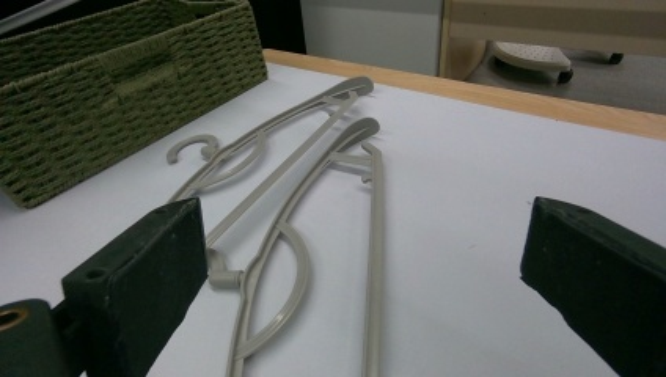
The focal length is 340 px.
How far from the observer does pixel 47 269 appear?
0.308 metres

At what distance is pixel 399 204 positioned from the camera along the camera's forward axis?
12.33 inches

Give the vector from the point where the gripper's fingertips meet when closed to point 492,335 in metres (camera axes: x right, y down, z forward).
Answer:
(0.093, 0.087, 0.103)

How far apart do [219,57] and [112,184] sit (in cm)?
22.8

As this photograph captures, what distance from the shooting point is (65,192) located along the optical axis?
39.7 cm

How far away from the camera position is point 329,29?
1.683 m

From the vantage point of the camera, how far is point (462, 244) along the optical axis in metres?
0.271

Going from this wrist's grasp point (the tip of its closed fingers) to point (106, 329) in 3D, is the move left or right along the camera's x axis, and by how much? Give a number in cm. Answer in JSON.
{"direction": "left", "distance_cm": 4.9}

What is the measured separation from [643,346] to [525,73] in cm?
202.2

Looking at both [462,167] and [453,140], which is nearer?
[462,167]

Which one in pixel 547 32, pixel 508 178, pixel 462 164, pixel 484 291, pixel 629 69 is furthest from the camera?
pixel 629 69

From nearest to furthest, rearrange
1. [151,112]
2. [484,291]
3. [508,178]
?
[484,291]
[508,178]
[151,112]

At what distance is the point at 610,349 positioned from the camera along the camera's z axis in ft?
0.230

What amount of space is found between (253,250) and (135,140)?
0.857 ft

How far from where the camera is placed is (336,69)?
1.975 feet

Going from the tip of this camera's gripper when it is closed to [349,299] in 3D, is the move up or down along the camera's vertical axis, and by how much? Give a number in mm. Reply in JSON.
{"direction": "down", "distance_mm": 74}

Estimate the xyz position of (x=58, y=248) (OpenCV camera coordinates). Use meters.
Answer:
(-0.263, 0.059, 0.326)

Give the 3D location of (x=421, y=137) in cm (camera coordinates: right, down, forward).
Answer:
(10.2, -5.8, 39.0)

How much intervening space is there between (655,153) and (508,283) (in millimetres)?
223

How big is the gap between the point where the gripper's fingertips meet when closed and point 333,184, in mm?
236

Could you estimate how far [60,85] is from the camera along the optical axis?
0.363m

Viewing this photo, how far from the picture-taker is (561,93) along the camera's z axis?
1.549 m

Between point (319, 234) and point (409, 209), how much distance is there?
0.273 feet

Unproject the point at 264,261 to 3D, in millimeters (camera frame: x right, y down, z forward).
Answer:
(-55, 60, 278)

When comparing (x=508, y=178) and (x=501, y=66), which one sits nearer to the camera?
(x=508, y=178)

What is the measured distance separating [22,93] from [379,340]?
0.413 m

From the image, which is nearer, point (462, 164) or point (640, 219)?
point (640, 219)
